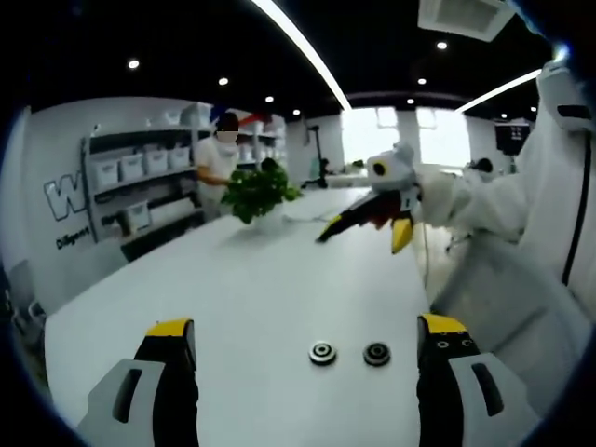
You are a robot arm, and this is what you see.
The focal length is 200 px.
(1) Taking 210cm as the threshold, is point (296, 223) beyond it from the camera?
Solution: no
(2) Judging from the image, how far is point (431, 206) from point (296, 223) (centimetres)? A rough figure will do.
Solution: 76cm
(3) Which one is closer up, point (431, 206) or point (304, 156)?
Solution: point (431, 206)
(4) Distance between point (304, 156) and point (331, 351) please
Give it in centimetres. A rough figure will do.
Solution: 529cm
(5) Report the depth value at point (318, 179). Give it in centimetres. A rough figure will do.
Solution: 219cm
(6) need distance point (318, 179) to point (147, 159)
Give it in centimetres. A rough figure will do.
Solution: 196cm
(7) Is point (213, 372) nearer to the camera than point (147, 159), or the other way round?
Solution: point (213, 372)
